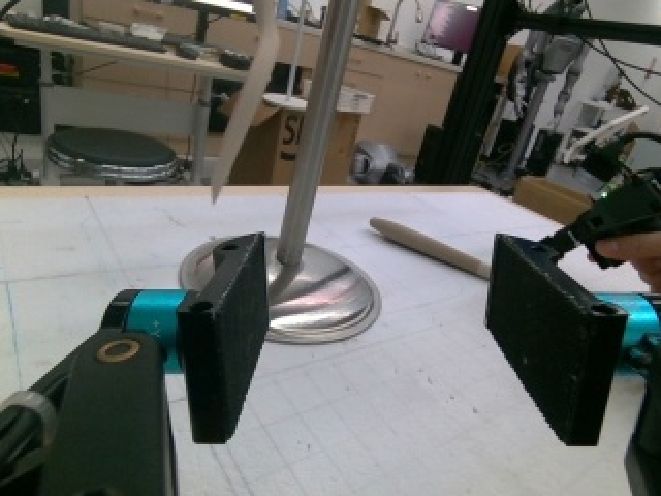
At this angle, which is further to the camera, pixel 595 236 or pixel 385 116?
pixel 385 116

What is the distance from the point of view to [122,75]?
217.9 cm

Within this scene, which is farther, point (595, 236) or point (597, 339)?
point (595, 236)

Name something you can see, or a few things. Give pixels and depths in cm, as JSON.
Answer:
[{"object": "wooden handle", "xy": [430, 249], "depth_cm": 44.0}, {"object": "metal stand", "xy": [298, 280], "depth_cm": 32.8}]

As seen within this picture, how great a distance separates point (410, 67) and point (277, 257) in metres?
3.101

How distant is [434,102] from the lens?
131.67 inches

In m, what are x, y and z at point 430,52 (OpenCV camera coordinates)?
(0.785, -1.526, 3.482)

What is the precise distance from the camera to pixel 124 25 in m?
1.858

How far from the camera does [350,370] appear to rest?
0.871 feet

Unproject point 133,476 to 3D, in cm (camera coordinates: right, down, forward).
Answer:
(-2.0, 2.4, 4.7)

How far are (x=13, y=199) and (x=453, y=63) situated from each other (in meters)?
3.616

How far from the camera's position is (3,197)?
1.204ft

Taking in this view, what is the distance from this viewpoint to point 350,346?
28.8 centimetres

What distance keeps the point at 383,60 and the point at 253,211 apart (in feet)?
9.299

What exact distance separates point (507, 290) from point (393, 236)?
0.361m

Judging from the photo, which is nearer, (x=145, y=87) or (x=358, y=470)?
(x=358, y=470)

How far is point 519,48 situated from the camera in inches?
129.89

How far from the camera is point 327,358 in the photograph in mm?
271
